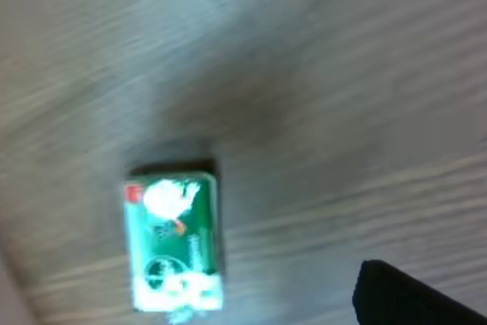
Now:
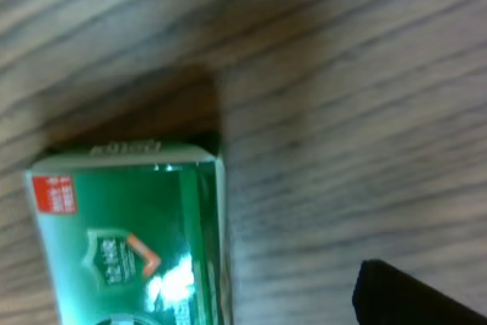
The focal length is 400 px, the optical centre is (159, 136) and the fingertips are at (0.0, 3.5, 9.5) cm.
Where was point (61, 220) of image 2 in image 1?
[138, 206]
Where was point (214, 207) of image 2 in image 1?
[210, 200]
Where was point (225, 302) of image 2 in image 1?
[218, 252]
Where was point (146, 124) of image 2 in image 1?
[179, 163]
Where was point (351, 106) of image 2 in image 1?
[291, 149]
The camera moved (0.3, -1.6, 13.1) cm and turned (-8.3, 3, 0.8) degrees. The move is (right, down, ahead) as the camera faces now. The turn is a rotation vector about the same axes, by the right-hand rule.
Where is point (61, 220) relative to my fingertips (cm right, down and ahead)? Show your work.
In image 1: (138, 206)
Lens distortion: small
Corrected for the turn = (138, 206) rotated by (8.3, -3, -0.8) degrees = (118, 148)
Shift in y = 148 - 220 = -72 px
Pixels from centre = 148 - 136 = 12 px
Depth = (focal length * move down - pixels from centre * move ahead) / shift = (400 * (-1.6) - 12 * 13.1) / (-72) = (-640 - 157.2) / (-72) = -797.2 / (-72) = 11.1 cm
Right of the camera = (x - centre x) * depth / focal length = (61 - 159) * 11.1 / 400 = -2.7 cm
Down from the camera = (y - centre y) * depth / focal length = (220 - 136) * 11.1 / 400 = 2.3 cm
Offset = (right, down, depth) - fingertips = (-2.7, 2.3, 11.1) - (0.0, 3.5, 9.5) = (-2.7, -1.2, 1.6) cm
Would the fingertips close on that exact spot? no
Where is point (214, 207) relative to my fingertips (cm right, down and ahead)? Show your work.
In image 1: (210, 200)
Lens distortion: small
Corrected for the turn = (210, 200) rotated by (8.3, -3, -0.8) degrees = (189, 141)
Shift in y = 141 - 207 = -66 px
Pixels from centre = 141 - 136 = 5 px
Depth = (focal length * move down - pixels from centre * move ahead) / shift = (400 * (-1.6) - 5 * 13.1) / (-66) = (-640 - 65.5) / (-66) = -705.5 / (-66) = 10.7 cm
Right of the camera = (x - centre x) * depth / focal length = (214 - 159) * 10.7 / 400 = 1.5 cm
Down from the camera = (y - centre y) * depth / focal length = (207 - 136) * 10.7 / 400 = 1.9 cm
Offset = (right, down, depth) - fingertips = (1.5, 1.9, 10.7) - (0.0, 3.5, 9.5) = (1.5, -1.6, 1.2) cm
Would the fingertips close on that exact spot? no
